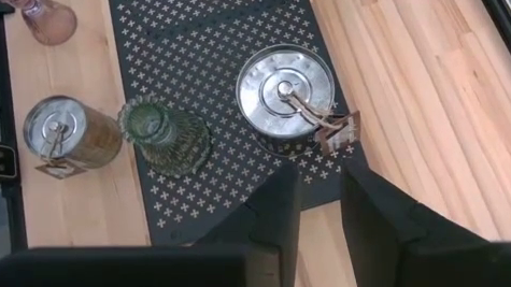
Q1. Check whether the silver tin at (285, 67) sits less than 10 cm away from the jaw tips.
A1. no

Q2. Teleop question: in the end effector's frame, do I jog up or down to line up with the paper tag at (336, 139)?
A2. Go down.

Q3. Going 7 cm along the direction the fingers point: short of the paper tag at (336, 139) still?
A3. yes

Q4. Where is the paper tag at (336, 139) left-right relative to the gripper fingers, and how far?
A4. 1.1 in to the right, approximately.

